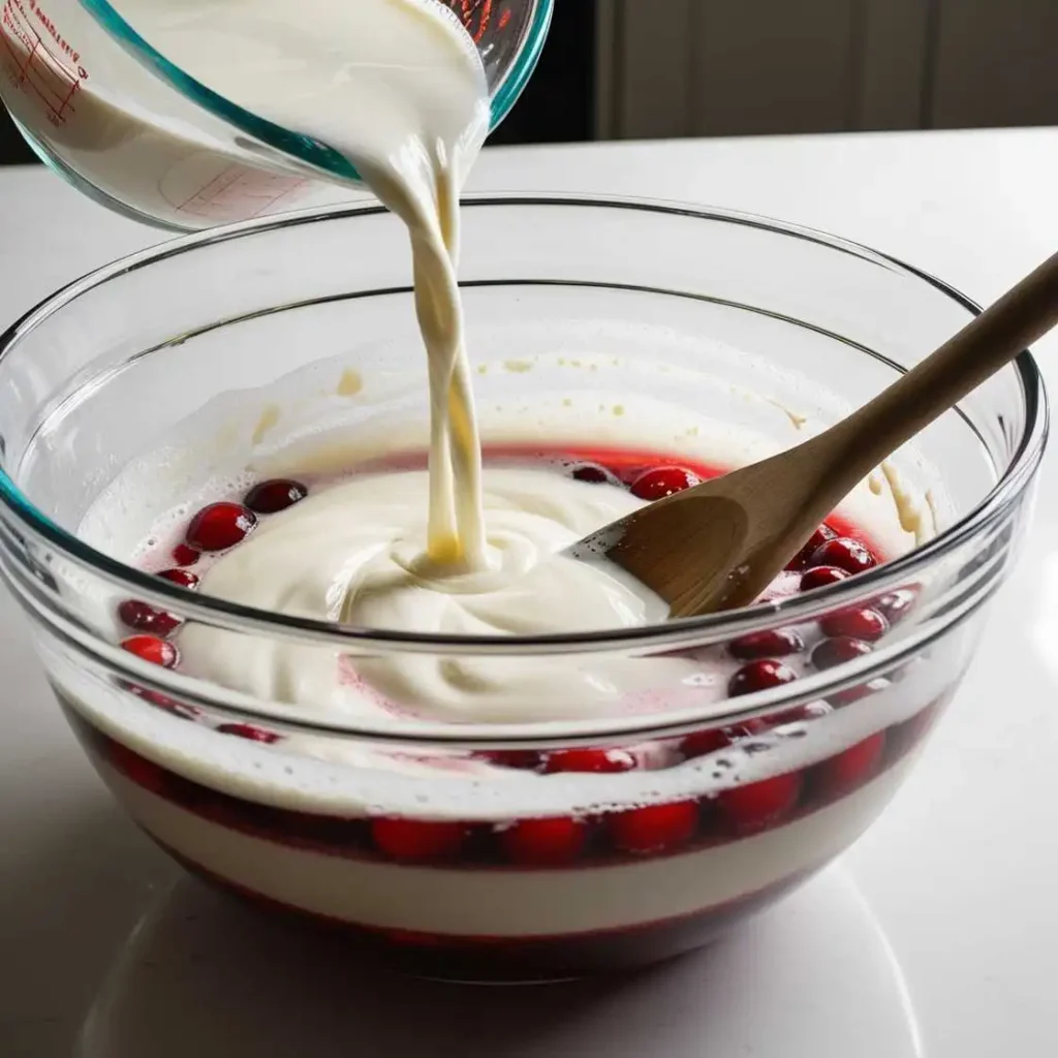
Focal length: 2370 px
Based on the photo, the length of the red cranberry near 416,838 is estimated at 18 mm.
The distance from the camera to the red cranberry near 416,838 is 468 mm.
